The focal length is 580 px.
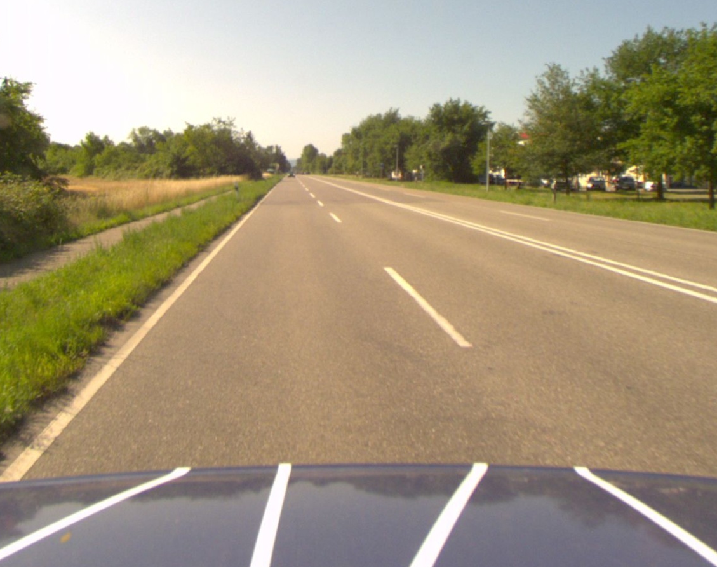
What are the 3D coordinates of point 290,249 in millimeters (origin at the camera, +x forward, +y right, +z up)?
(12132, -1506, 741)

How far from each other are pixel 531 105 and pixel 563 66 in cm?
366

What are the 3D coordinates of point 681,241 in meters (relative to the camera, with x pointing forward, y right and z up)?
(15.27, 7.72, 1.17)

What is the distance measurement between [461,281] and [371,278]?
51.7 inches

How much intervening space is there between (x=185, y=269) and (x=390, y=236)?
20.5 feet

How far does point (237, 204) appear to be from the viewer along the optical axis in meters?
20.5

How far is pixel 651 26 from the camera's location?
4112cm

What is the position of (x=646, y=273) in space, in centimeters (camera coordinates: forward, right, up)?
(983, 440, 26)

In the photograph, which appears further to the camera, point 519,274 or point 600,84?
point 600,84

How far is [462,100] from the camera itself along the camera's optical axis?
231 ft

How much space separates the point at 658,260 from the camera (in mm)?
11378

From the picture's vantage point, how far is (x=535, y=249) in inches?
479

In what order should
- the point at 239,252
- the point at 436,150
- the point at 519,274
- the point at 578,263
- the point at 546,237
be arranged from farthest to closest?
the point at 436,150
the point at 546,237
the point at 239,252
the point at 578,263
the point at 519,274

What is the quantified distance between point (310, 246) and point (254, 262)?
2397 millimetres

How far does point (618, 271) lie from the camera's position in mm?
9978

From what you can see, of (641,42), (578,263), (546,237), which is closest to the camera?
(578,263)

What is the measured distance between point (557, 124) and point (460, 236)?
101ft

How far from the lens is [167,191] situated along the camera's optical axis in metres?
29.7

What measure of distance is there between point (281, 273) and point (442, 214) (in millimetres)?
13058

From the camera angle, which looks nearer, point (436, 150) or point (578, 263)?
point (578, 263)

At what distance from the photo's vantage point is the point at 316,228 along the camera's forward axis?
648 inches

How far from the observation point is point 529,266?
402 inches

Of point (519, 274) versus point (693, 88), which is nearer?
point (519, 274)
